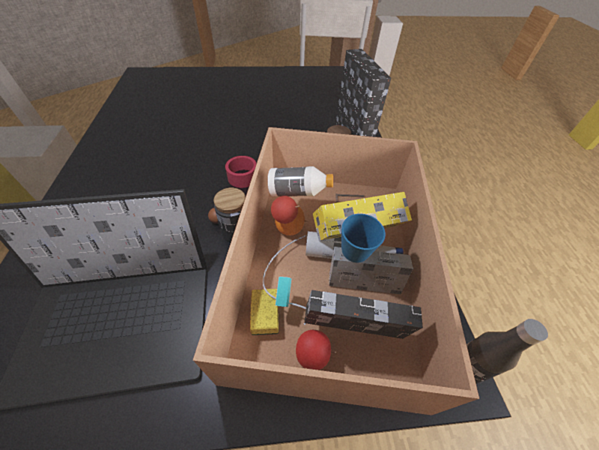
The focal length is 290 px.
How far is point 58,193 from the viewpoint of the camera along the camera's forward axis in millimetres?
847

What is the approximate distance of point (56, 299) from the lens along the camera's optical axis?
632 millimetres

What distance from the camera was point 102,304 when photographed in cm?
62.9

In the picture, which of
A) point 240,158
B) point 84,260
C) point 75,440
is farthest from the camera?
point 240,158

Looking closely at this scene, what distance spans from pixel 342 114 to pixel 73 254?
83.3cm

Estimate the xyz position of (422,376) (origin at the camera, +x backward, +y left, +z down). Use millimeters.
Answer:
(-564, -238, 293)

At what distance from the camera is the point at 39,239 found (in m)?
0.57

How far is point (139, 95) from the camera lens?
1.22 meters

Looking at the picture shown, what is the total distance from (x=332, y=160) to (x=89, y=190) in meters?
0.72

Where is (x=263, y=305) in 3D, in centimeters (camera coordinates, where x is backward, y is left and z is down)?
(-60.9, 7.6, 16.8)

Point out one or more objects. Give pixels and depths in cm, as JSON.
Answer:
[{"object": "jar", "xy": [228, 210], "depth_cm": 66.2}, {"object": "block", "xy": [283, 292], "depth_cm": 59.3}, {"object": "cup", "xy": [361, 236], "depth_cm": 63.3}]

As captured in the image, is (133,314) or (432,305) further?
(133,314)

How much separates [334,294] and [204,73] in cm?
128.6

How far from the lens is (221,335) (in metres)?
0.52

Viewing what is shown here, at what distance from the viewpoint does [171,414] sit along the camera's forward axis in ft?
1.70

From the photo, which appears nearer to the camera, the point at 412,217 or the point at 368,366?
the point at 368,366

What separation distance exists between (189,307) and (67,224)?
0.28 metres

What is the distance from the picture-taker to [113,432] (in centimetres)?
49.8
